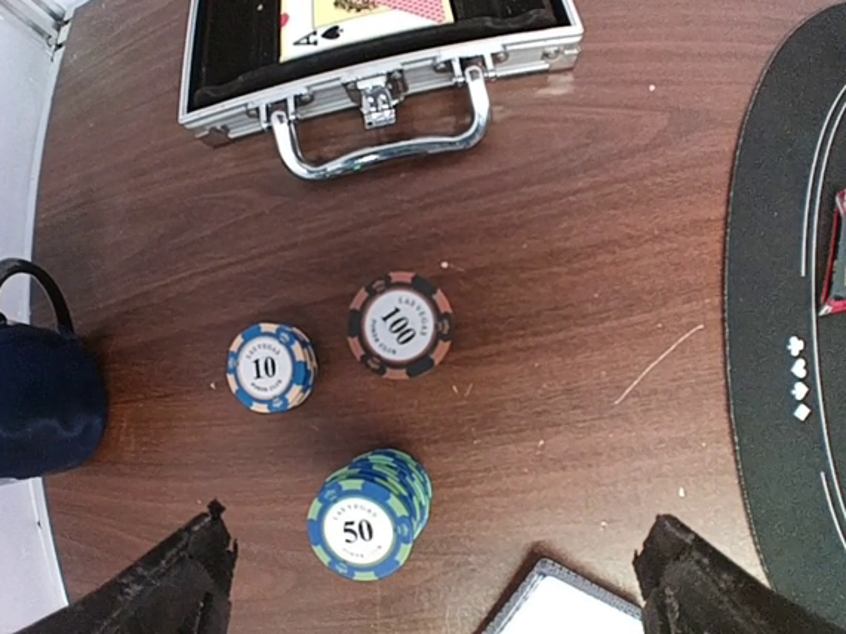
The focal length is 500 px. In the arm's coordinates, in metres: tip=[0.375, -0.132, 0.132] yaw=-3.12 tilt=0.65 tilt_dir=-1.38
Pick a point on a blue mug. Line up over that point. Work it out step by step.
Blue mug: at (22, 385)
Going straight down, the gripper lands at: (469, 471)
Gap right in the picture ≈ -0.198 m
Gap up in the picture ≈ 0.026 m
Picture right, in the arm's axes = (cos(yaw), sin(yaw)) = (cos(-3.12), sin(-3.12)) = (-1.000, -0.022)
Picture up, in the arm's axes = (-sin(yaw), cos(yaw)) = (0.022, -1.000)
Move = gap right * picture right + gap up * picture up = -0.198 * (-1.000, -0.022) + 0.026 * (0.022, -1.000) = (0.199, -0.022) m
Goal = tip + move = (0.375, -0.132) + (0.199, -0.022) = (0.574, -0.154) m
Length of the move = sqrt(0.199^2 + (-0.022)^2) = 0.200 m
Lined up already (within 0.02 m)? 0.200 >= 0.02, so no
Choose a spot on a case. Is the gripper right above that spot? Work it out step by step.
Case: at (516, 25)
Going straight down, the gripper lands at: (469, 471)
Gap right in the picture ≈ 0.028 m
Gap up in the picture ≈ 0.196 m
Picture right, in the arm's axes = (cos(yaw), sin(yaw)) = (cos(-3.12), sin(-3.12)) = (-1.000, -0.022)
Picture up, in the arm's axes = (-sin(yaw), cos(yaw)) = (0.022, -1.000)
Move = gap right * picture right + gap up * picture up = 0.028 * (-1.000, -0.022) + 0.196 * (0.022, -1.000) = (-0.024, -0.197) m
Goal = tip + move = (0.375, -0.132) + (-0.024, -0.197) = (0.351, -0.329) m
Length of the move = sqrt((-0.024)^2 + (-0.197)^2) = 0.198 m
Lined up (within 0.02 m)? 0.198 >= 0.02, so no
